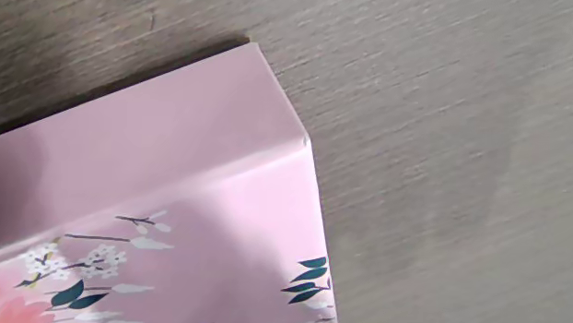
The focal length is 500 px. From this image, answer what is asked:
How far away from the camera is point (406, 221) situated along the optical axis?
182 mm

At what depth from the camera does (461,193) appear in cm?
18.0

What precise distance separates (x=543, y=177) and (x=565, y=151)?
1.2 cm

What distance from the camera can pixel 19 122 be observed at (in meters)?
0.103

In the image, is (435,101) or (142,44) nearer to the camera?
(142,44)

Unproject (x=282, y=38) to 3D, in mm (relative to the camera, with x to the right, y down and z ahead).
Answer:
(-1, -27, 111)

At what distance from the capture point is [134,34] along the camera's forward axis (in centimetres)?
9.7

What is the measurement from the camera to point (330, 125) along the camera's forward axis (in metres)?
0.135

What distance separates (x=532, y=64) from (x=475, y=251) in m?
0.095

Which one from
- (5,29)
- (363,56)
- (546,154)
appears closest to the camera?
(5,29)

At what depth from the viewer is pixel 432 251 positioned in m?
0.203

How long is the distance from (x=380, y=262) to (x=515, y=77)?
8.3 cm

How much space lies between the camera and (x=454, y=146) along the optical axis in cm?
16.0

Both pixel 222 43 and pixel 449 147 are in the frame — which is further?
pixel 449 147

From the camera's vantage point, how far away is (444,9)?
12.1cm

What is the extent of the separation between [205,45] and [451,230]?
129 millimetres

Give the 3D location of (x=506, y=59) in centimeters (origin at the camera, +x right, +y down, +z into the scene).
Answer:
(5.6, -2.7, 14.0)
